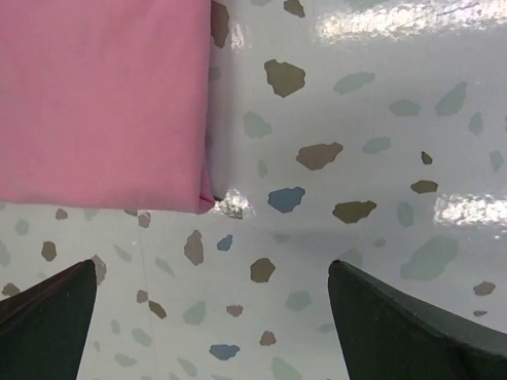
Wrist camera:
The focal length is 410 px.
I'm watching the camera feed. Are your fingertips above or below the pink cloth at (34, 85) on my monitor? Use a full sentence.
In the image, the fingertips are below the pink cloth at (34, 85).
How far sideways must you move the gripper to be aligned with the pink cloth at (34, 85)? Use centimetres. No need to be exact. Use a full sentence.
In the left-right direction, the pink cloth at (34, 85) is displaced from the claw by 10 centimetres to the left.
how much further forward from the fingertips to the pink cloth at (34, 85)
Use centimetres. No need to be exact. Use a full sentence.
Along the gripper's pointing direction, the pink cloth at (34, 85) lies ahead of the fingertips by 12 centimetres.
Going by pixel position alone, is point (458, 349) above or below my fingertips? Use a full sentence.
In the camera image, point (458, 349) is below the fingertips.
